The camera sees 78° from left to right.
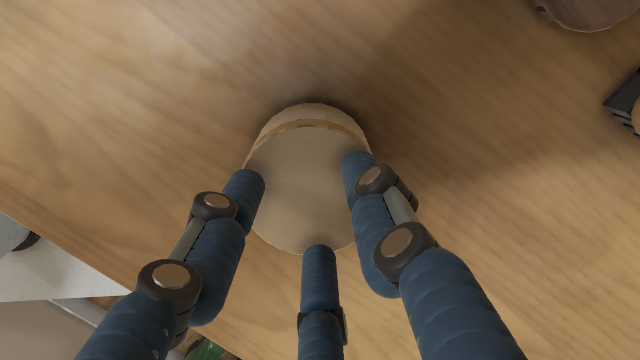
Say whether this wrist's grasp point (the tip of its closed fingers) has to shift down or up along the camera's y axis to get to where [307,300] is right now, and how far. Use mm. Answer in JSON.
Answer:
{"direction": "down", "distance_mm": 31}

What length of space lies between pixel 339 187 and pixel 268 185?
0.109ft

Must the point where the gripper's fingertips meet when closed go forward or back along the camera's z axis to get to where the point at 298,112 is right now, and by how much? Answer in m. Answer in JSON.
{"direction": "forward", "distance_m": 0.035}

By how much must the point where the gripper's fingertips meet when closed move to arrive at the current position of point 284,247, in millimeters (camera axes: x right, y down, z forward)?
(-13, 18, 33)

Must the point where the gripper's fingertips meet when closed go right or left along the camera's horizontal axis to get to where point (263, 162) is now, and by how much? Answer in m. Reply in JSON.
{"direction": "left", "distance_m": 0.021}

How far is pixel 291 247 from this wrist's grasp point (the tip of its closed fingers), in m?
0.039

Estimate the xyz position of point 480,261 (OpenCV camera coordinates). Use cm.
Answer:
(10.7, 5.4, 26.4)

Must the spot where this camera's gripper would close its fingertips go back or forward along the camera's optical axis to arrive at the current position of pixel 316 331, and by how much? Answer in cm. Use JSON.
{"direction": "back", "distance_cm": 3.0}

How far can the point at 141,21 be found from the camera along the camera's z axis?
0.206 meters

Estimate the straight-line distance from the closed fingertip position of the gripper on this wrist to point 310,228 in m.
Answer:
0.030

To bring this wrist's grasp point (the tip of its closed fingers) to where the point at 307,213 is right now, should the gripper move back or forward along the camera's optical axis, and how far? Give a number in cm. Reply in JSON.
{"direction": "forward", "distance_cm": 2.6}

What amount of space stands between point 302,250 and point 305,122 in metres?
0.065

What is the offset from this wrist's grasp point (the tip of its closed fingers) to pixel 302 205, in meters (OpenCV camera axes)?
(-0.003, -0.004, 0.024)

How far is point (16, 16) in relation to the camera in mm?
205

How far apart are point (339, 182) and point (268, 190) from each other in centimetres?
3.4

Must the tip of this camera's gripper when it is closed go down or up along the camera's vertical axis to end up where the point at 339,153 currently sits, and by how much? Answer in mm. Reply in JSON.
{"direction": "up", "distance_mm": 28}

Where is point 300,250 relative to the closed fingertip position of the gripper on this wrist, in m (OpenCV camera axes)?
(-0.005, 0.020, 0.034)

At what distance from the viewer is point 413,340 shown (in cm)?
29.0

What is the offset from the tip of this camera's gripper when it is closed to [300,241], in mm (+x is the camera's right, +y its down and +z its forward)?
(-5, 15, 32)

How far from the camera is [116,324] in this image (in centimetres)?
8.0
